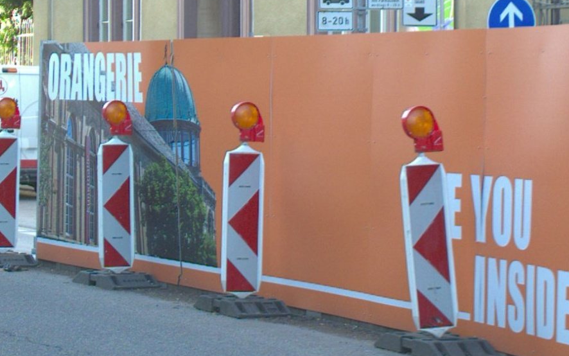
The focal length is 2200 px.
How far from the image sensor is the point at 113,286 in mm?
17744

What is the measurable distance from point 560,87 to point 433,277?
1490 mm

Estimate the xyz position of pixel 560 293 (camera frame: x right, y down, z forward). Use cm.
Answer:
(159, 66, 1288)

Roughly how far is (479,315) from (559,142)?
1.48 meters

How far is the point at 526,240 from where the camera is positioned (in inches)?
526

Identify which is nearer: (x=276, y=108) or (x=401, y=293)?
(x=401, y=293)

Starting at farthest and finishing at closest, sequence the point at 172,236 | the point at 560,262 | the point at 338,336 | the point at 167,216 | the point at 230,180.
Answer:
1. the point at 172,236
2. the point at 230,180
3. the point at 167,216
4. the point at 338,336
5. the point at 560,262

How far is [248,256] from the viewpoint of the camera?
1596 centimetres

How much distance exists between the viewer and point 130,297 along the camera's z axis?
58.2 ft

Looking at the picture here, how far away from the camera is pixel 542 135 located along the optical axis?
13.1 m

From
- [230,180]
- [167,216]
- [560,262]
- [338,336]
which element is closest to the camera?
[560,262]

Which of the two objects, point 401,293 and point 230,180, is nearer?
point 401,293

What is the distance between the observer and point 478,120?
13874 millimetres

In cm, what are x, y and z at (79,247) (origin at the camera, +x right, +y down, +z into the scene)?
(-184, 62, 1975)

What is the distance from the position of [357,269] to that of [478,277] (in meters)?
1.79

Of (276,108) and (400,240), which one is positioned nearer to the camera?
(400,240)

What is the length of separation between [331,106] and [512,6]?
779 cm

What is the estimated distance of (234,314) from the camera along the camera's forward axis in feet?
51.5

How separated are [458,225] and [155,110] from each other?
193 inches

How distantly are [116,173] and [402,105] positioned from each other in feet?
13.4

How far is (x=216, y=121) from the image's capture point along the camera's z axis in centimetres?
1688

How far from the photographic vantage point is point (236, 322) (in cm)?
1520

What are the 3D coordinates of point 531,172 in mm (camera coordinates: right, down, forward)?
(1474, -33, 13278)
